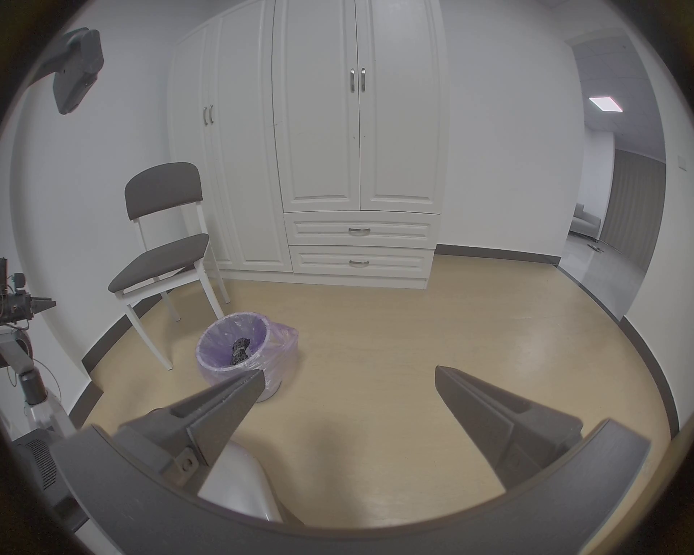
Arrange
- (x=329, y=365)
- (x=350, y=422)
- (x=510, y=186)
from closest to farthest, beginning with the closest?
(x=350, y=422)
(x=329, y=365)
(x=510, y=186)

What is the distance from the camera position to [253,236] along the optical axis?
1020 mm

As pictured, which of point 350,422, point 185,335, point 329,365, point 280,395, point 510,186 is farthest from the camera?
point 510,186

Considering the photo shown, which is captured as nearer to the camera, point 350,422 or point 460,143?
point 350,422

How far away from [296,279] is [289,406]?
0.764m

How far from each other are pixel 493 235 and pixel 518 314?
0.816 metres

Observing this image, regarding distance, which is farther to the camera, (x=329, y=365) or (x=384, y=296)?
(x=384, y=296)

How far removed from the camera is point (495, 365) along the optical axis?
58.7 cm

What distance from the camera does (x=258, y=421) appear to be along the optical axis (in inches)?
18.43

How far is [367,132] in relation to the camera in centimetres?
68.7

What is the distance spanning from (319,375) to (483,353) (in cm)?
67.1

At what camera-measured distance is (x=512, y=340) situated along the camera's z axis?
67.7 cm

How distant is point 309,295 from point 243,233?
54.7cm

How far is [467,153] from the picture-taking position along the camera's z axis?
1.055 metres

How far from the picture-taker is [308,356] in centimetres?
70.1

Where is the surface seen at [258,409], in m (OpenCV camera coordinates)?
(-0.292, 0.433, 0.502)

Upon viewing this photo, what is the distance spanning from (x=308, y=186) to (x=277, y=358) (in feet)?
2.499

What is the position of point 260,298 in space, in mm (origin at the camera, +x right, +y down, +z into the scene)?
(-507, 119, 1041)

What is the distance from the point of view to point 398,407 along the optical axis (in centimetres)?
51.0

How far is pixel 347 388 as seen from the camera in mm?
581

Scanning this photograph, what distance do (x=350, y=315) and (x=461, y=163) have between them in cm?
132.0

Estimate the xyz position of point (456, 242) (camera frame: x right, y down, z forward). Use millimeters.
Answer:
(919, -296, 1419)

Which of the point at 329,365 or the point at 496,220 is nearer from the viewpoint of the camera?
the point at 329,365
